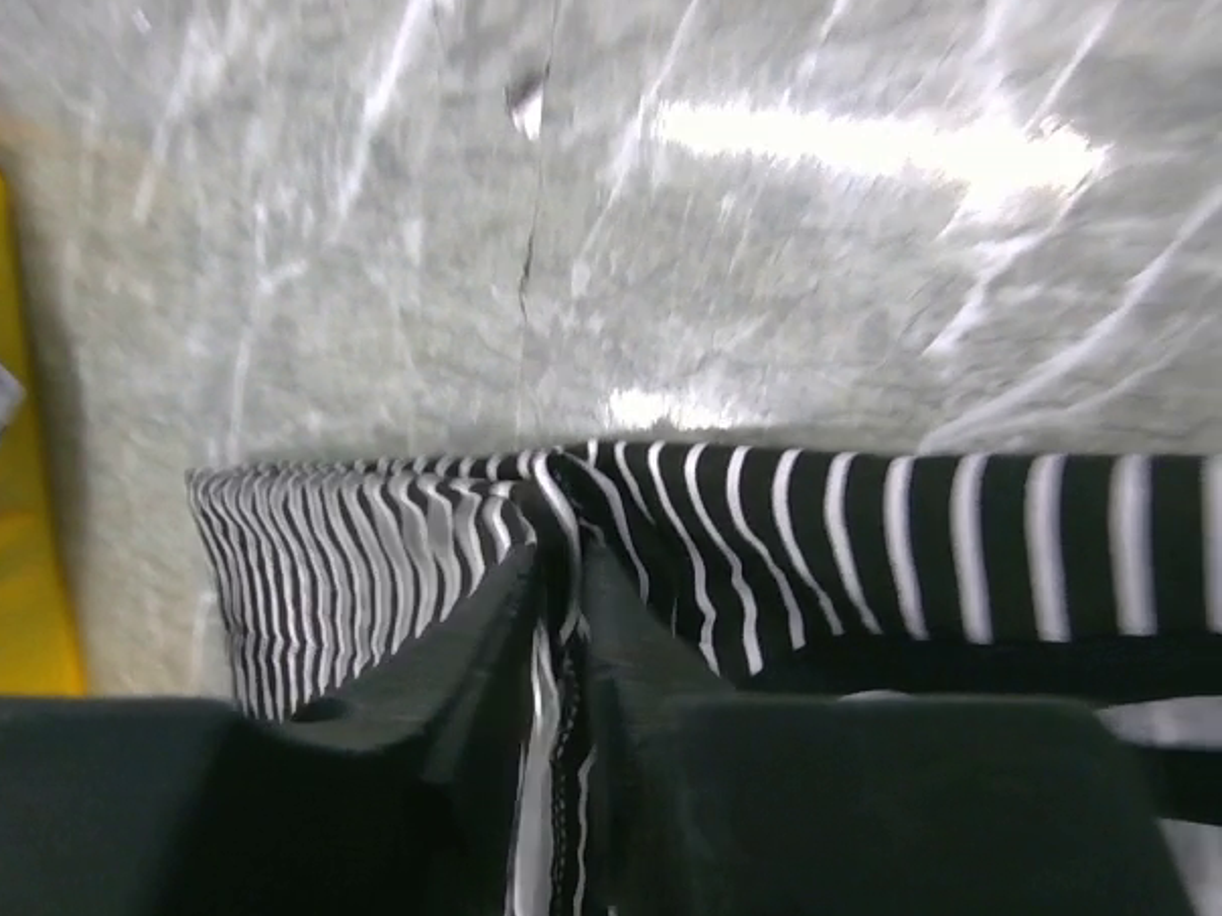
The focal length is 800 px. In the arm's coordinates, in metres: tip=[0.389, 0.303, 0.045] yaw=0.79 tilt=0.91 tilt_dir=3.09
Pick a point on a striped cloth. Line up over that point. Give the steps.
Striped cloth: at (819, 570)
Spot straight below the gripper: (619, 539)
Offset right in the image ≈ 0.044 m
Offset up in the image ≈ 0.004 m
Image right, in the arm's axes = (cos(yaw), sin(yaw)) = (cos(0.79), sin(0.79)) = (0.704, 0.710)
Image up, in the arm's axes = (-sin(yaw), cos(yaw)) = (-0.710, 0.704)
Move = offset right × image right + offset up × image up = 0.044 × (0.704, 0.710) + 0.004 × (-0.710, 0.704) = (0.028, 0.034) m
New position = tip + move = (0.389, 0.303) + (0.028, 0.034) = (0.417, 0.337) m
Length of the move = √(0.028² + 0.034²) = 0.044 m
Lined up before the move (within 0.02 m)? 0.044 ≥ 0.02, so no
